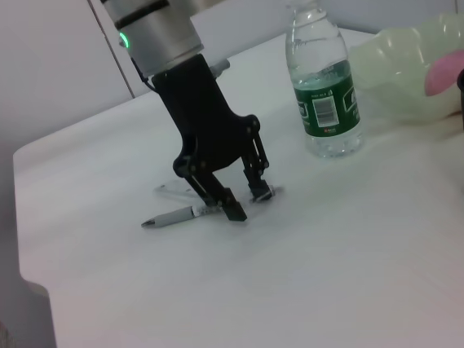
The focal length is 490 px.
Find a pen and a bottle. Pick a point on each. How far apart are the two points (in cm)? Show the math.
Pen: pixel (174, 217), depth ≈ 49.3 cm
Bottle: pixel (324, 79), depth ≈ 47.4 cm
Gap across the image ≈ 20.0 cm
Depth gap = 49.3 - 47.4 = 1.9 cm
Straight-line distance = √(gap across the image² + depth gap²) = √(20.0² + 1.9²) = 20.1 cm
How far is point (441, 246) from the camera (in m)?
0.369
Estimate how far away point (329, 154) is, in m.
0.517
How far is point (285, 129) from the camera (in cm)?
61.4
